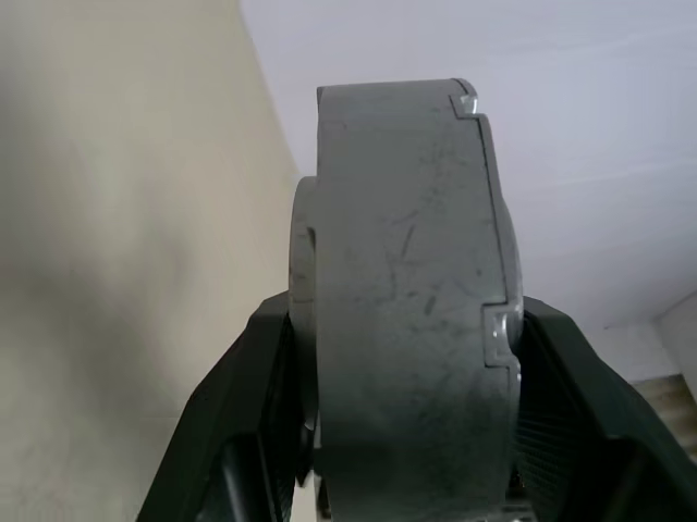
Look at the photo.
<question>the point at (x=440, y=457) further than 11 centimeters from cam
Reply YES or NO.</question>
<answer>NO</answer>
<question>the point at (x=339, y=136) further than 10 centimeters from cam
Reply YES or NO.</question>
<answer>NO</answer>
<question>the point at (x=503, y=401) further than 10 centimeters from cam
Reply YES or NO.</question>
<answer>NO</answer>
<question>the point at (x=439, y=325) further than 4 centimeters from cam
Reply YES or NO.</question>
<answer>YES</answer>
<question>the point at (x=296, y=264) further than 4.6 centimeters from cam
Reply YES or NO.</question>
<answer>YES</answer>
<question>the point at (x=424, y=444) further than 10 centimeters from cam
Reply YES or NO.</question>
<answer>NO</answer>
